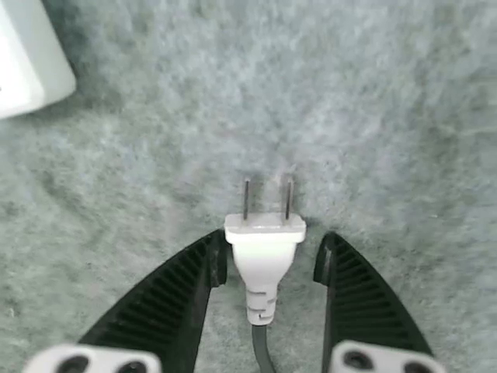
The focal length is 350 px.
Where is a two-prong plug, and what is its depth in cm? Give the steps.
Pixel: (263, 252)
Edges: (234, 258), (303, 239)
Apparent size = sqrt((303 - 234)**2 + (258 - 239)**2) = 72 px
Physical size ~ 2.3 cm
Distance from the camera = focal length * physical size / apparent size = 350 * 2.3 / 72 = 11.2 cm
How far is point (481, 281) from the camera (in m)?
0.135
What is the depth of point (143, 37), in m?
0.095
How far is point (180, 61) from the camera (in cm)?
9.8
